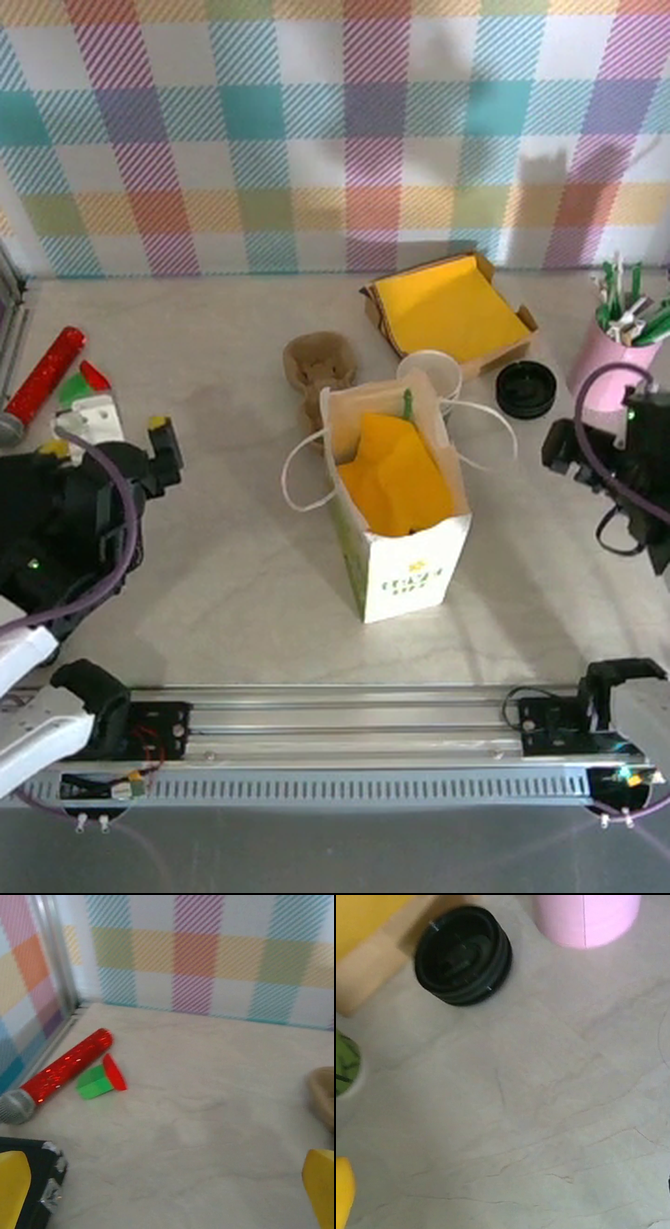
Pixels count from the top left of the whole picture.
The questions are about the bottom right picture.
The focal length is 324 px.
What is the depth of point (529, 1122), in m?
0.27
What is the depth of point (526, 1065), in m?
0.29
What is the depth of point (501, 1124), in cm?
27.6
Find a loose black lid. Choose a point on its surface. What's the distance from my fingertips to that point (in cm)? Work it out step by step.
Where the fingertips would meet: pixel (512, 1173), depth ~ 9.3 cm
Loose black lid: pixel (463, 955), depth ~ 30.7 cm
Forward = object depth - fingertip depth = 30.7 - 9.3 = 21.4 cm
Right of the fingertips ~ -4.3 cm
Down from the fingertips ~ -12.6 cm
Total distance = sqrt(forward**2 + right**2 + down**2) = sqrt(21.4**2 + (-4.3)**2 + (-12.6)**2) = 25.2 cm
